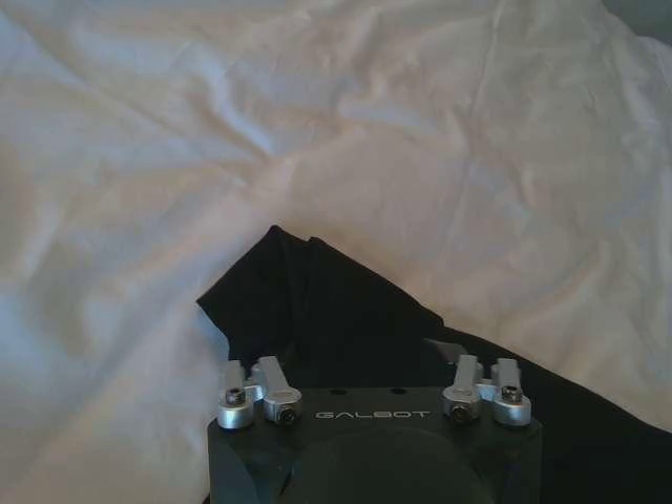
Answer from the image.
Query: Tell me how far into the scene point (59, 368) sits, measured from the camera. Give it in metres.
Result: About 0.175 m
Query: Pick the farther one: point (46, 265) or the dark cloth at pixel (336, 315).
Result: The dark cloth at pixel (336, 315)
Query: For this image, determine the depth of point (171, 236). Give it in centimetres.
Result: About 22.2 cm
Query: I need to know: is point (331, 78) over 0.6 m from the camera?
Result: No
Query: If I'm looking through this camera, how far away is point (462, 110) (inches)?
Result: About 17.0 in
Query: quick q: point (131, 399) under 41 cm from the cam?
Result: Yes
